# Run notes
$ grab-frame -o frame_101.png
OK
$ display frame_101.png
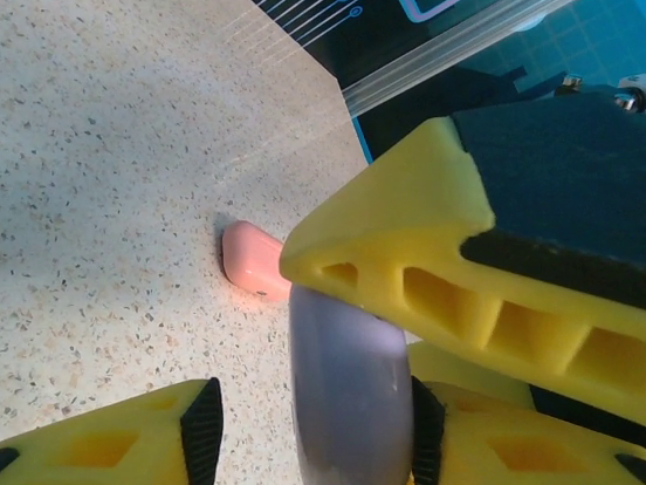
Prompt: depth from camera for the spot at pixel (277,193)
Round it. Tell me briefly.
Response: 0.39 m.

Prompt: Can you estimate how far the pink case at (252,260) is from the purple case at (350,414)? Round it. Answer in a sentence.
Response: That's roughly 0.21 m.

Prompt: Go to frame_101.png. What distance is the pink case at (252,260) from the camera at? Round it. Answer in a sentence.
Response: That's 0.28 m.

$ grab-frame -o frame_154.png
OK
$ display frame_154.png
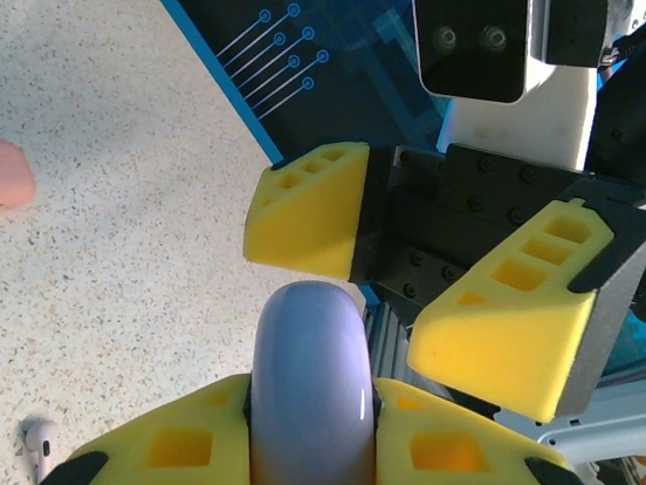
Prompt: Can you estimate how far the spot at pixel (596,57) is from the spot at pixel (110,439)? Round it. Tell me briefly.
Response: approx 0.16 m

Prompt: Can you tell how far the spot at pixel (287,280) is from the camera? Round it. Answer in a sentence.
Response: The spot at pixel (287,280) sits about 0.54 m away.

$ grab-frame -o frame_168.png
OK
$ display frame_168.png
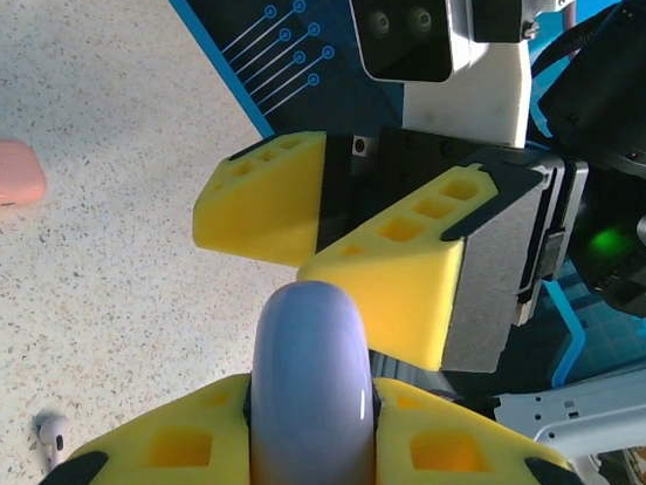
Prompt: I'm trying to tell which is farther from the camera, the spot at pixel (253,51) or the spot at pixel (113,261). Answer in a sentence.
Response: The more distant is the spot at pixel (253,51).

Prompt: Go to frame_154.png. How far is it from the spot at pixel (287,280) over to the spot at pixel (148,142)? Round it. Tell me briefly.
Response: 0.22 m

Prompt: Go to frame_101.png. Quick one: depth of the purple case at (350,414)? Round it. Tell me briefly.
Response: Close to 0.07 m.

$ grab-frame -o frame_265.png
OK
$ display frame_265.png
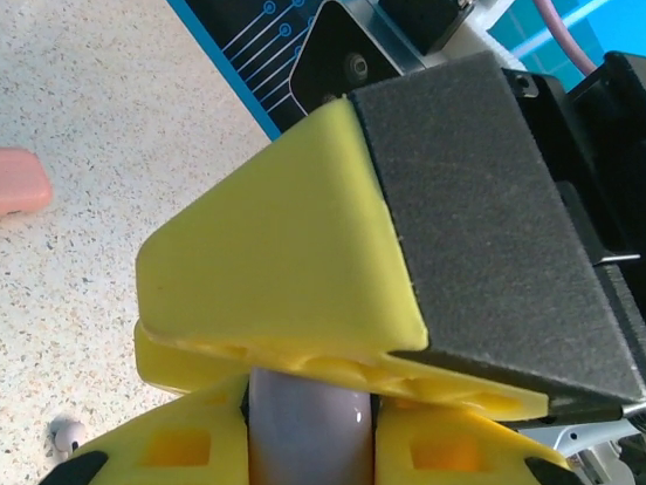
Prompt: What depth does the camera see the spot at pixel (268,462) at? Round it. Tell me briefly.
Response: 0.07 m, roughly.

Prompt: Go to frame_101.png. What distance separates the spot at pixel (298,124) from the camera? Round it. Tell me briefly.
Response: 0.50 m, roughly.

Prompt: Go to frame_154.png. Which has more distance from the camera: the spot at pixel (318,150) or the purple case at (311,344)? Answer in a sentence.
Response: That would be the spot at pixel (318,150).

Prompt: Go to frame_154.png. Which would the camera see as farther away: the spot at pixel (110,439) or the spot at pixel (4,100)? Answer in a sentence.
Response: I'd go with the spot at pixel (4,100).

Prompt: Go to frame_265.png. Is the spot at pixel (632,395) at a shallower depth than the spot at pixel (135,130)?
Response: Yes

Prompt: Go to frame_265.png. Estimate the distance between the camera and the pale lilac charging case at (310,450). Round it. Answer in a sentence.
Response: It's about 0.07 m away.

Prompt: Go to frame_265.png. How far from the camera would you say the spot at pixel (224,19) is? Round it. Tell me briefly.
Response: Looks like 0.65 m.

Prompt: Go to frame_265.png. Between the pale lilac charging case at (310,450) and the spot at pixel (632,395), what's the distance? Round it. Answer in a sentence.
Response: That's roughly 0.04 m.

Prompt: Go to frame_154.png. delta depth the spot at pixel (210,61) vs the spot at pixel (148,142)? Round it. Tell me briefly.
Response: by 0.21 m

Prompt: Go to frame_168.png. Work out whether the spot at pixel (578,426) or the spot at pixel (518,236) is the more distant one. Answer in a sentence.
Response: The spot at pixel (578,426), it's more distant.

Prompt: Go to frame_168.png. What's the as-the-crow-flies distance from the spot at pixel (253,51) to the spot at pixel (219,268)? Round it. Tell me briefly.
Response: Roughly 0.38 m in a straight line.

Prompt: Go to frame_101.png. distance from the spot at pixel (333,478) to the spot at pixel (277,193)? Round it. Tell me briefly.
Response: Close to 0.33 m.

